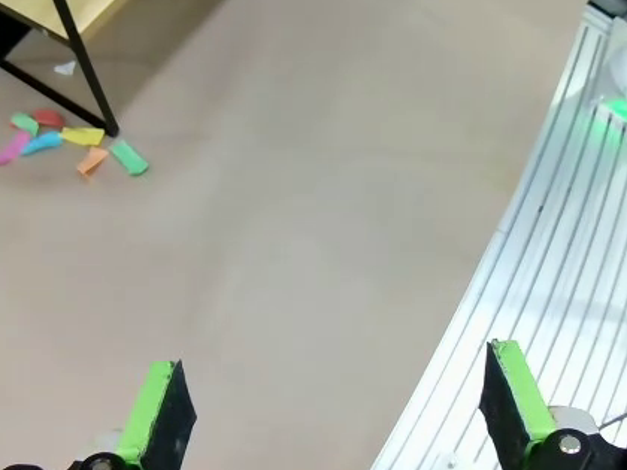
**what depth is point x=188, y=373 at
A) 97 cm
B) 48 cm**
B)

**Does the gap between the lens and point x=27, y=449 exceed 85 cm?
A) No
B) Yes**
A)

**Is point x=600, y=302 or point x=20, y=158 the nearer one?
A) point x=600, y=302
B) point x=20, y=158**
B)

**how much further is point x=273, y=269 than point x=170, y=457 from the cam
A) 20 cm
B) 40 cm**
B)

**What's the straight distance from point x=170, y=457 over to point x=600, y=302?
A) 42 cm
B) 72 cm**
B)

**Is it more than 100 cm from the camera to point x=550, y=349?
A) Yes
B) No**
B)

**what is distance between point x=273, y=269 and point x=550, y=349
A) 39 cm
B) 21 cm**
A)

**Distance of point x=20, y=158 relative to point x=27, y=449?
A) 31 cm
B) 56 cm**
A)

